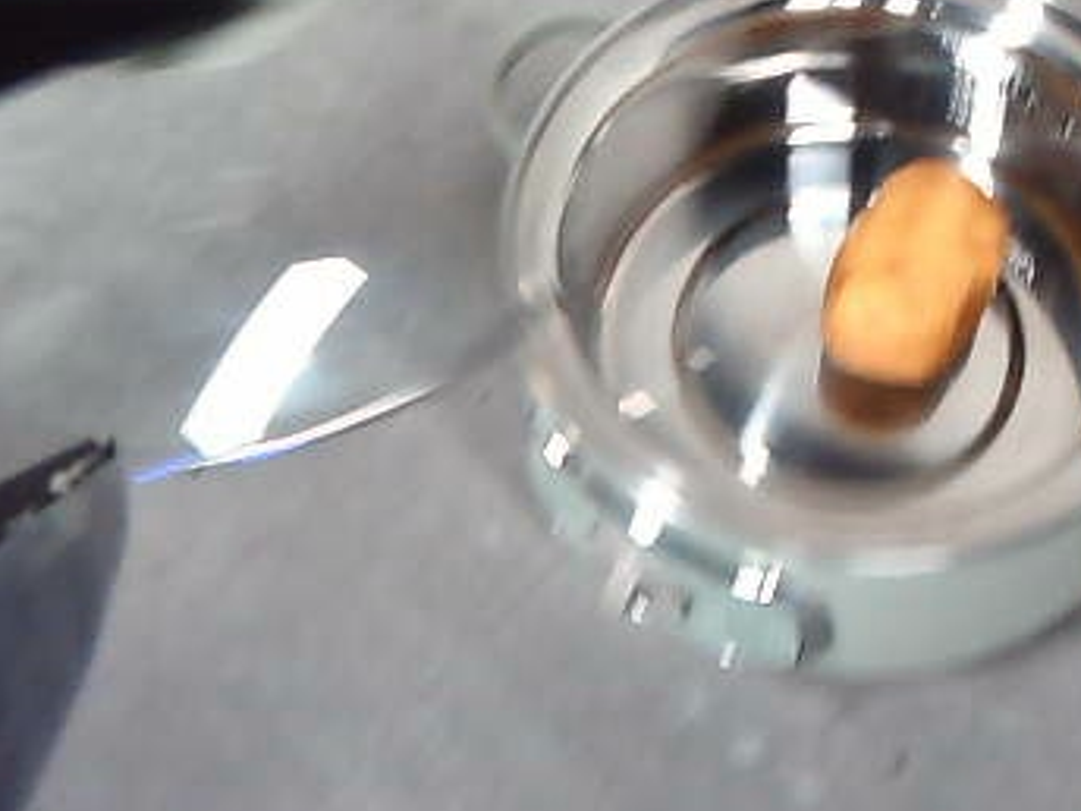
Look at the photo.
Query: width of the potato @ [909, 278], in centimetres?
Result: ~5.5 centimetres
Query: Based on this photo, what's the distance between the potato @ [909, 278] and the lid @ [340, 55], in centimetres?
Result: ~33.1 centimetres
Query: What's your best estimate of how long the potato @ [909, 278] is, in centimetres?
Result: ~8.3 centimetres
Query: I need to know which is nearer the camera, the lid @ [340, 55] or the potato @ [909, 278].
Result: the potato
